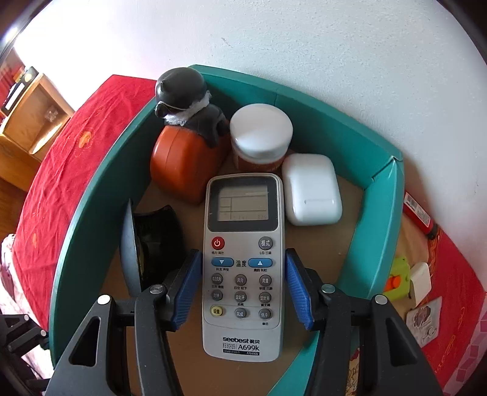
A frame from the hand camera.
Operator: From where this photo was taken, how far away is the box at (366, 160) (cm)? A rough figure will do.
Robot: Maybe 11 cm.
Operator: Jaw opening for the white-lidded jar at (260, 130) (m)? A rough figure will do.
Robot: I'd estimate 0.04 m.
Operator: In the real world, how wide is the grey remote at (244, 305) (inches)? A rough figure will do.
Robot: Close to 2 in.
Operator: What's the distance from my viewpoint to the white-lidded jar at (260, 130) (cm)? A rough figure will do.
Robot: I'd say 11 cm.
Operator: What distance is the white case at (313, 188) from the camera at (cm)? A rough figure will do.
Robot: Looks like 12 cm.
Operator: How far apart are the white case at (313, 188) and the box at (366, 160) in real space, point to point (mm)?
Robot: The distance is about 46 mm.
